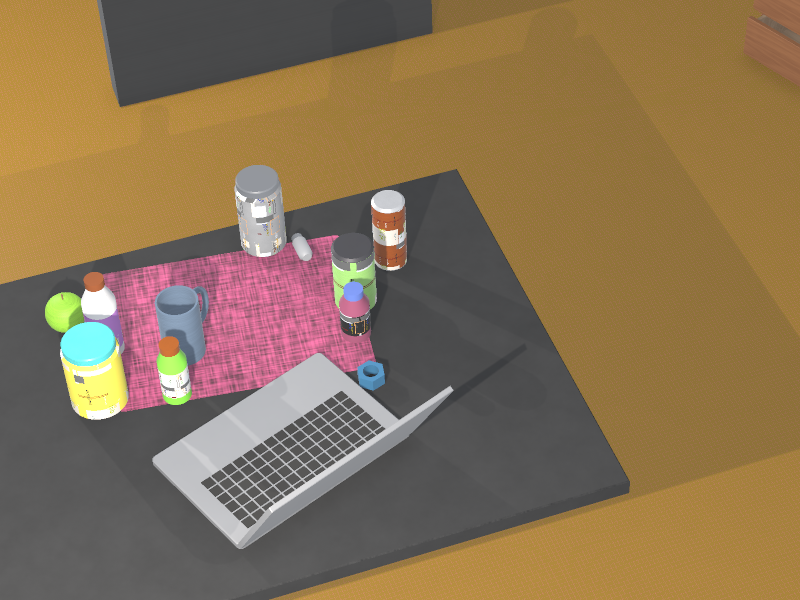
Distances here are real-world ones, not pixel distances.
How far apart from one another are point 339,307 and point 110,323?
348mm

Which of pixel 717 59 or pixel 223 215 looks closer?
pixel 223 215

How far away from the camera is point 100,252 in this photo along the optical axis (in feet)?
13.230

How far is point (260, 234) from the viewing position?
302.2 cm

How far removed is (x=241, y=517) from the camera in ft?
8.782

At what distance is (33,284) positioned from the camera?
3.039m

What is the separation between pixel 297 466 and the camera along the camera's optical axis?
2739 millimetres

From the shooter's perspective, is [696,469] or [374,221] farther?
[696,469]

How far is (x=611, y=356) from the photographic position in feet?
12.389

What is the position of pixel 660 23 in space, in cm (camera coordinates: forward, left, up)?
(452.9, -62.4, 66.2)

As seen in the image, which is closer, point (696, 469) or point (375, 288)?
point (375, 288)

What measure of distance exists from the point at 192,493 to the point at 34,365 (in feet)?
1.239

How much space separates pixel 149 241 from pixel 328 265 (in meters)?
1.091

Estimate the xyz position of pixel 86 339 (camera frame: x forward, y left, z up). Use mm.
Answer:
(2765, 458, -58)

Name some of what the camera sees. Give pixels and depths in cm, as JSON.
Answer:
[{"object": "mug", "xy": [183, 318], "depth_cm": 283.0}, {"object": "jar", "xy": [94, 370], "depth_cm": 274.9}]

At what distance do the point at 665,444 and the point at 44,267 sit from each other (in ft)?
4.476

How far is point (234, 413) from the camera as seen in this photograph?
2816mm

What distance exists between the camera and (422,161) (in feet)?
13.799
